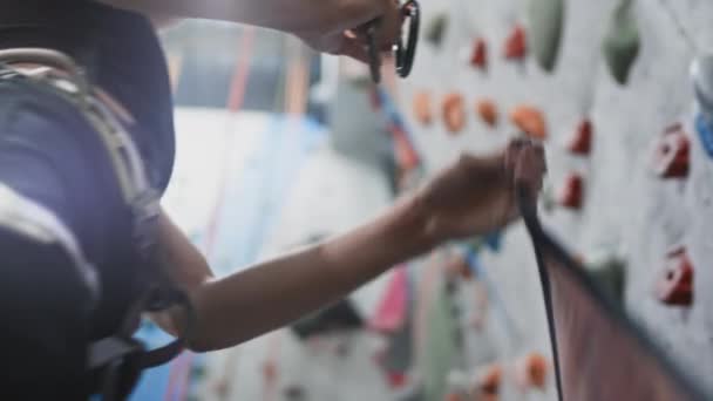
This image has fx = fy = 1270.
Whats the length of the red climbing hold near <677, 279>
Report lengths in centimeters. 11.0 cm, roughly.
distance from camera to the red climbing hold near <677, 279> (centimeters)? About 241.6 cm from the camera.
